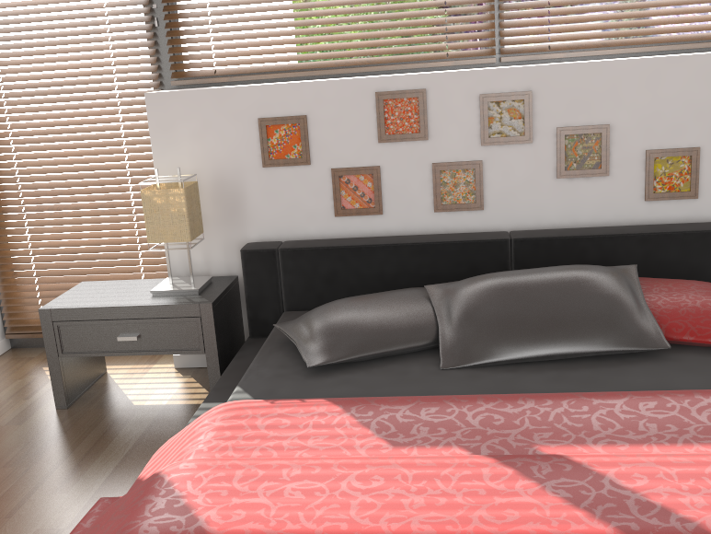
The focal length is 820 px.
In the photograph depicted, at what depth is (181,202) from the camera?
3.14 metres

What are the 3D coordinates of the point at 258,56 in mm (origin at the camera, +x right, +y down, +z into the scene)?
(-426, -925, 3601)

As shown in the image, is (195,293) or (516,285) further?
(195,293)

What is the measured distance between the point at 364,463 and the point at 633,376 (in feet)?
3.17

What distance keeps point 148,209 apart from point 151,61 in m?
0.81

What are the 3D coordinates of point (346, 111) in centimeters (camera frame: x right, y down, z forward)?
(-4, -62, 328)

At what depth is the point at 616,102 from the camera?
3.16m

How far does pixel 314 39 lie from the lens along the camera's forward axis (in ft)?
11.5

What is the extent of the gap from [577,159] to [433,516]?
196 centimetres

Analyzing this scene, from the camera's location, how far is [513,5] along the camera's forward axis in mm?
3379

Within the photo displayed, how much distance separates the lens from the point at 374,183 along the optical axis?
10.9 ft

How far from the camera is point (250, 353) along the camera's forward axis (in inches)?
126

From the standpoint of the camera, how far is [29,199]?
383cm

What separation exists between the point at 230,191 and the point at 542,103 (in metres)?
1.31

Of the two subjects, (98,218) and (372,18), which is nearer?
(372,18)

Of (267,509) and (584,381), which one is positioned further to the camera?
(584,381)

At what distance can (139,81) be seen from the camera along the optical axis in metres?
3.69

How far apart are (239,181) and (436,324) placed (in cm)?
114

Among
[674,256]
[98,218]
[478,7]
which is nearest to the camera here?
[674,256]

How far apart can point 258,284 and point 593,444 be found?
1.69 metres

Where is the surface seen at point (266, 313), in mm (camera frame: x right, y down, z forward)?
(-366, 191, 3338)

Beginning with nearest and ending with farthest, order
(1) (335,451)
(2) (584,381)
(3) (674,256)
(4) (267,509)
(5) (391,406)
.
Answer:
(4) (267,509) < (1) (335,451) < (5) (391,406) < (2) (584,381) < (3) (674,256)

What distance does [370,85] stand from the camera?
325cm
